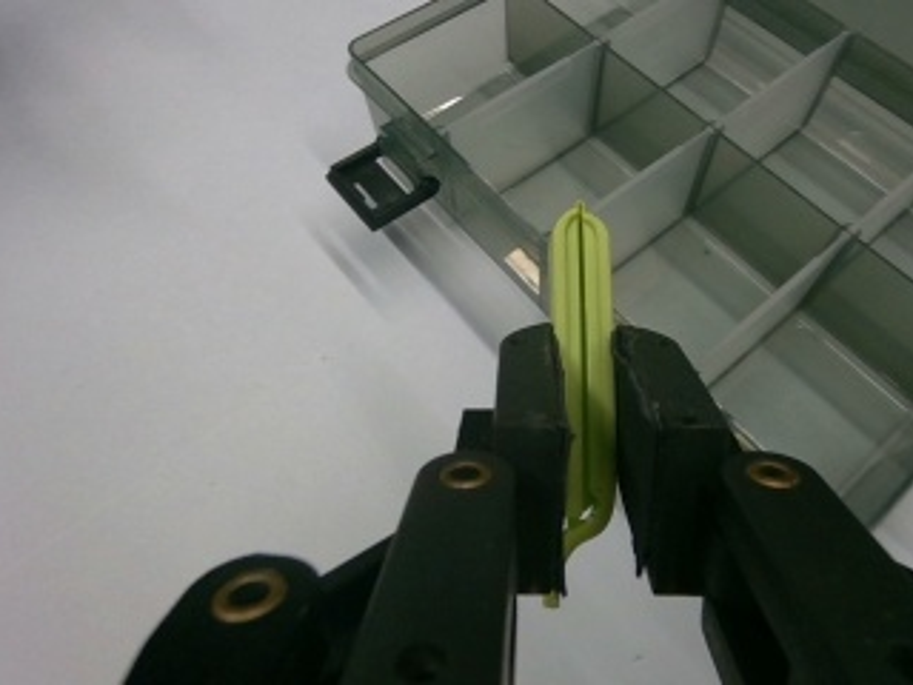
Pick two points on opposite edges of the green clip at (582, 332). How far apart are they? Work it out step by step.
True span ~ 4.7 cm
Opposite edges: (576, 204), (593, 537)
Span in the image = sqrt((593 - 576)**2 + (537 - 204)**2) = 333 px
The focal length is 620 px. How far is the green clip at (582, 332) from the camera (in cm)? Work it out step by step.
Depth = focal length * true span / span in the image = 620 * 4.7 / 333 = 8.8 cm
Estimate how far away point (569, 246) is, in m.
0.09
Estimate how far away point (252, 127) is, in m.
0.23
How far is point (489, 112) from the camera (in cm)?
18.3
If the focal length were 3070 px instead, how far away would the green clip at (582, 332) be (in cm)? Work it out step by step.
Depth = focal length * true span / span in the image = 3070 * 4.7 / 333 = 43.3 cm
